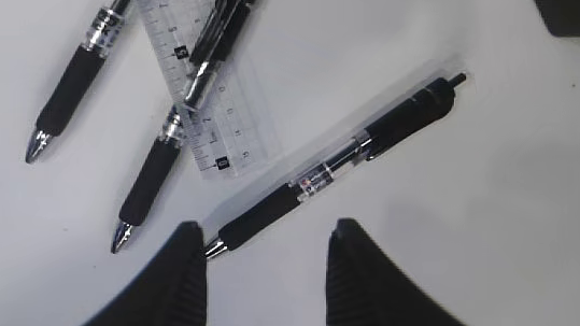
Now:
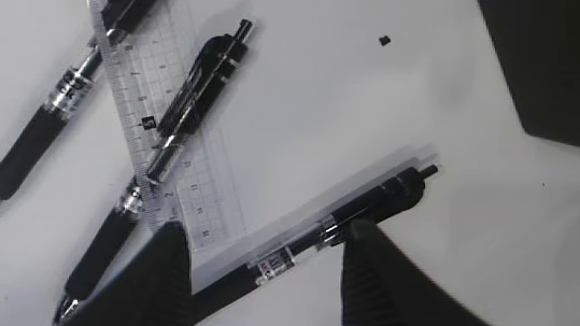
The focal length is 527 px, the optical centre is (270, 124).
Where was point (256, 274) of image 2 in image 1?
[298, 191]
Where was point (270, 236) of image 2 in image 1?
[308, 154]
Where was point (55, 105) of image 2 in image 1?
[93, 43]
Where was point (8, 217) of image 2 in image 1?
[60, 153]
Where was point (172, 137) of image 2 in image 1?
[205, 64]
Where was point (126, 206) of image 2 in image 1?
[169, 133]
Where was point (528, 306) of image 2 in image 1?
[566, 206]
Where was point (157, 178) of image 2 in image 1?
[195, 105]
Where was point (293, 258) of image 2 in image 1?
[331, 174]
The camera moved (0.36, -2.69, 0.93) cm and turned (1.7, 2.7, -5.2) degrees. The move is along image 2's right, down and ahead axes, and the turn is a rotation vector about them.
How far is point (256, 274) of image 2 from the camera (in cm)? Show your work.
In image 1: (298, 191)
Lens distortion: small
Corrected for the turn = (298, 191) rotated by (-1.7, -2.7, 5.2) degrees = (266, 208)
Parallax in y = 208 - 274 = -66 px
Pixels from centre = 208 - 124 = 84 px
Depth = (focal length * move down - pixels from centre * move ahead) / parallax = (527 * (-2.69) - 84 * 0.93) / (-66) = (-1417.63 - 78.12) / (-66) = -1495.75 / (-66) = 22.7 cm
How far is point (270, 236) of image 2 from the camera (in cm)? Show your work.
In image 1: (308, 154)
Lens distortion: small
Corrected for the turn = (308, 154) rotated by (-1.7, -2.7, 5.2) degrees = (280, 172)
Parallax in y = 172 - 236 = -64 px
Pixels from centre = 172 - 124 = 48 px
Depth = (focal length * move down - pixels from centre * move ahead) / parallax = (527 * (-2.69) - 48 * 0.93) / (-64) = (-1417.63 - 44.64) / (-64) = -1462.27 / (-64) = 22.8 cm
